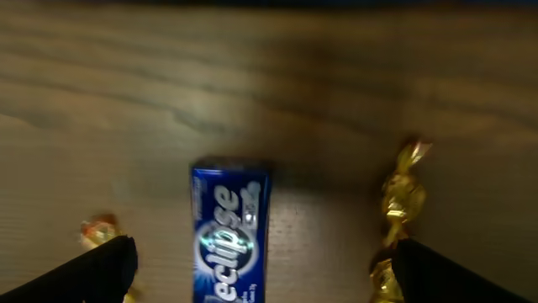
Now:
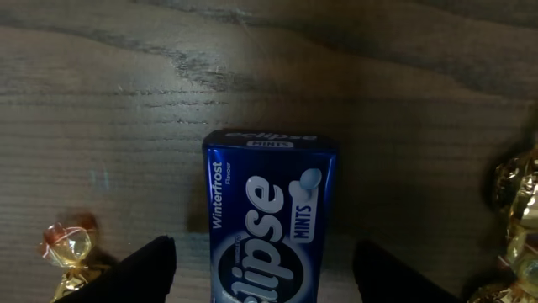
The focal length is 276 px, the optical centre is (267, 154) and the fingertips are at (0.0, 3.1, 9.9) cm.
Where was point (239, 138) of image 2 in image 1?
[212, 162]
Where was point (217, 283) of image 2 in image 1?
[198, 256]
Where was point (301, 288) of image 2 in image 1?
[251, 259]
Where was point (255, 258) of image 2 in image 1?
[222, 239]
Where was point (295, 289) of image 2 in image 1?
[247, 259]
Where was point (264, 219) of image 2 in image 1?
[226, 213]
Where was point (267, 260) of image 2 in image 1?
[229, 240]
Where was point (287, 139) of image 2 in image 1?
[240, 163]
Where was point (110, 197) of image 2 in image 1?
[126, 202]
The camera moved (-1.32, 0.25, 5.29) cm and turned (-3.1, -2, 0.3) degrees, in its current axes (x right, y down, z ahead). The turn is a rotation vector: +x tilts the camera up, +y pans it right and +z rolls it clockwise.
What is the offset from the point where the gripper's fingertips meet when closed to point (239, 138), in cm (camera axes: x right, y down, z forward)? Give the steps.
Match in image 1: (212, 162)
Lens distortion: small
Without the rotation = (212, 162) rotated by (3.1, 2, -0.3) degrees = (222, 147)
Disparity in x = 222 − 239 = -17 px
Pixels from centre = 222 − 267 = -45 px
Depth = (focal length × move right − pixels from centre × move ahead) / disparity = (276 × (-1.32) − (-45) × 5.29) / (-17) = (-364.32 − (-238.05)) / (-17) = -126.27 / (-17) = 7.4 cm
Right of the camera = (x − centre x) × depth / focal length = (239 − 267) × 7.4 / 276 = -0.8 cm
Down from the camera = (y − centre y) × depth / focal length = (138 − 154) × 7.4 / 276 = -0.4 cm
Offset = (right, down, depth) − fingertips = (-0.8, -0.4, 7.4) − (0.0, 3.1, 9.9) = (-0.8, -3.5, -2.5) cm
Would closing now pinch that exact spot? no
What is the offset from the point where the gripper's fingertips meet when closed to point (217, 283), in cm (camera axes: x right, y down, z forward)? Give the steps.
Match in image 1: (198, 256)
Lens distortion: small
Without the rotation = (198, 256) rotated by (3.1, 2, -0.3) degrees = (210, 239)
Disparity in y = 239 − 283 = -44 px
Pixels from centre = 239 − 154 = 85 px
Depth = (focal length × move down − pixels from centre × move ahead) / disparity = (276 × 0.25 − 85 × 5.29) / (-44) = (69 − 449.65) / (-44) = -380.65 / (-44) = 8.7 cm
Right of the camera = (x − centre x) × depth / focal length = (217 − 267) × 8.7 / 276 = -1.6 cm
Down from the camera = (y − centre y) × depth / focal length = (283 − 154) × 8.7 / 276 = 4.1 cm
Offset = (right, down, depth) − fingertips = (-1.6, 4.1, 8.7) − (0.0, 3.1, 9.9) = (-1.6, 1.0, -1.2) cm
Would closing now pinch that exact spot? yes
